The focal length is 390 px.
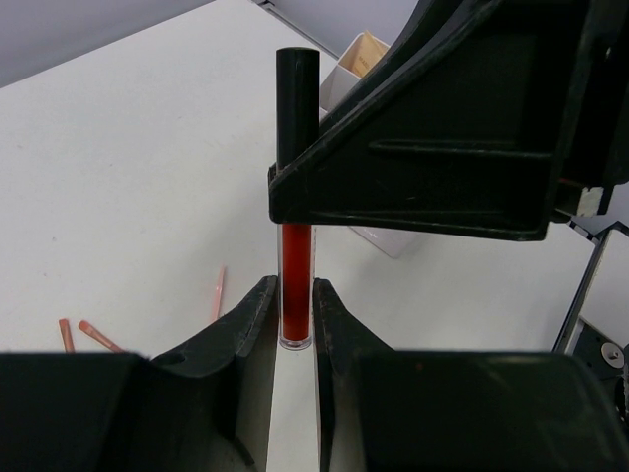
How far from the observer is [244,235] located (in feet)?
1.42

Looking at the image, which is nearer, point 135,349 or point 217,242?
point 135,349

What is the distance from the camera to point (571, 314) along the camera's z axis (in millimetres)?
479

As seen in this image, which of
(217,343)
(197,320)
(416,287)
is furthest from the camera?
(416,287)

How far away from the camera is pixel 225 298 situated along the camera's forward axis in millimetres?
392

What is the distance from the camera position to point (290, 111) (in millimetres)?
115

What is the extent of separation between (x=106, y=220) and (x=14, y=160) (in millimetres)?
127

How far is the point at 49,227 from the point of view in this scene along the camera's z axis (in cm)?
38.8

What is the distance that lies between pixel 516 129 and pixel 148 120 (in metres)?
0.47

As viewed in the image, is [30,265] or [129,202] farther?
[129,202]

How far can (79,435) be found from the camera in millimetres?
29

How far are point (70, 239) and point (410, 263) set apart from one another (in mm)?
371

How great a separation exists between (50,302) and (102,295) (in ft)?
0.15

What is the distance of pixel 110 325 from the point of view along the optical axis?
355 millimetres

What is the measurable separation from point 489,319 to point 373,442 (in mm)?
468

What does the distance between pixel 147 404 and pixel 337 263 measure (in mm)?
404

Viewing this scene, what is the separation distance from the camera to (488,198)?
0.11m

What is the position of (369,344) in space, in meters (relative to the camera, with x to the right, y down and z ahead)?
(0.012, 0.023, 0.083)

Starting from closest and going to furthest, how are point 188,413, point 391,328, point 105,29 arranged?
point 188,413
point 391,328
point 105,29

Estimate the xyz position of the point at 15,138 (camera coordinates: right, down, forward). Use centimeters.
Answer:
(-33.6, -11.0, 43.0)

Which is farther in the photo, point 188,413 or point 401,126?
point 401,126

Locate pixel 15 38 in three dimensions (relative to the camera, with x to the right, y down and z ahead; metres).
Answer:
(-0.370, -0.245, 0.477)

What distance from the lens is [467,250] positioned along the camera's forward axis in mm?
492
